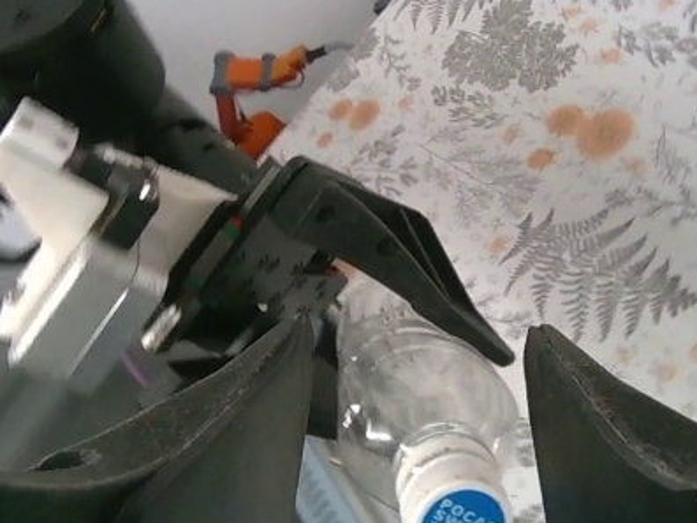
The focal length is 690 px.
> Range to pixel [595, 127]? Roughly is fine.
Pixel [595, 127] sits about 21 in away.
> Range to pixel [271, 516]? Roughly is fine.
Pixel [271, 516] sits about 4 in away.
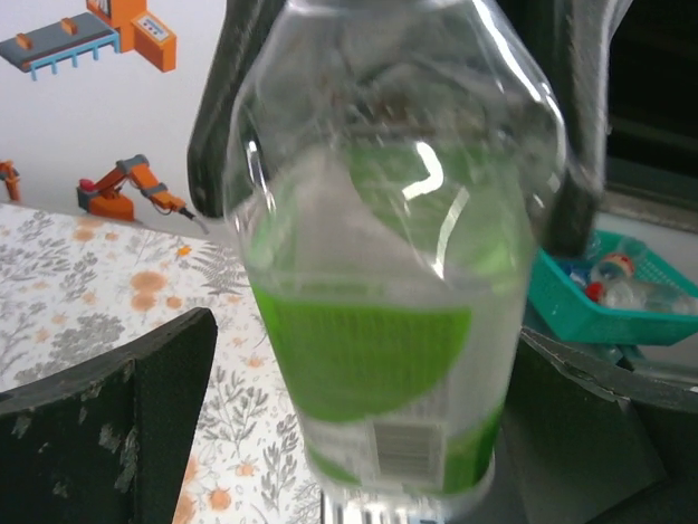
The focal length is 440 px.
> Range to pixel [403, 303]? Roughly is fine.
Pixel [403, 303] sits about 3 in away.
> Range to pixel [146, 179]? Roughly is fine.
Pixel [146, 179] sits about 29 in away.
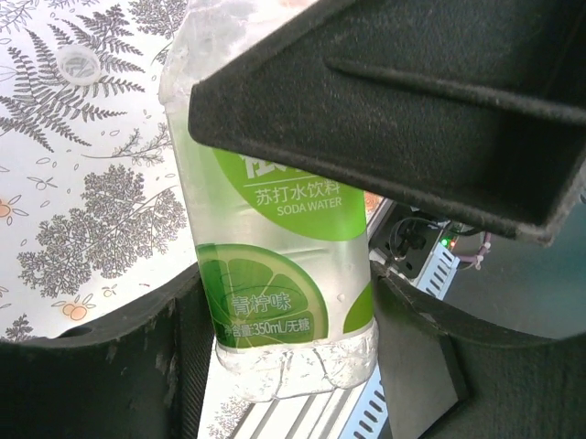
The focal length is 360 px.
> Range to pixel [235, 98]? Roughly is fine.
Pixel [235, 98] sits about 3 in away.
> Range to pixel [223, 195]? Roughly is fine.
Pixel [223, 195] sits about 4 in away.
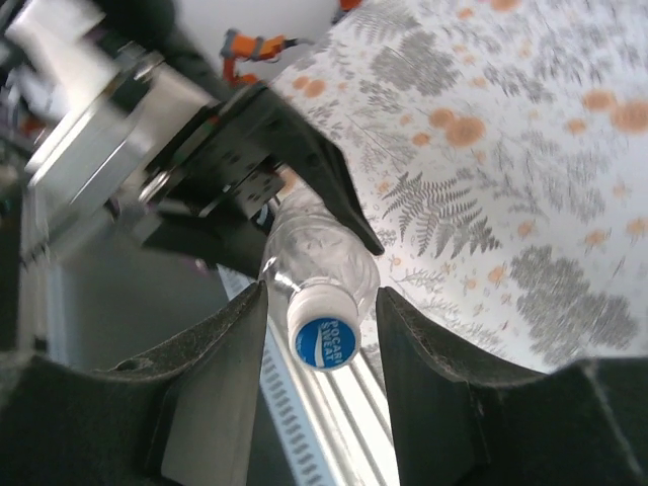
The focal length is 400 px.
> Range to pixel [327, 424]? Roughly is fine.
Pixel [327, 424] sits about 17 in away.
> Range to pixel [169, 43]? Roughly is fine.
Pixel [169, 43] sits about 9 in away.
